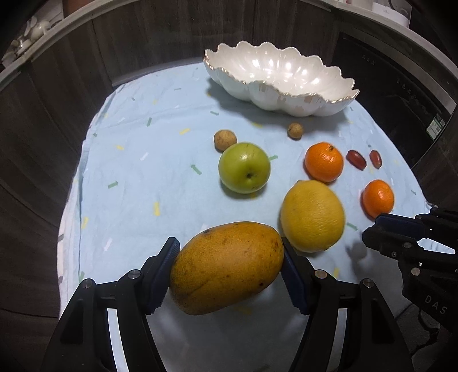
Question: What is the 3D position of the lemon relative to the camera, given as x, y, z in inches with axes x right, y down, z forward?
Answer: (2.4, 0.6, 4.4)

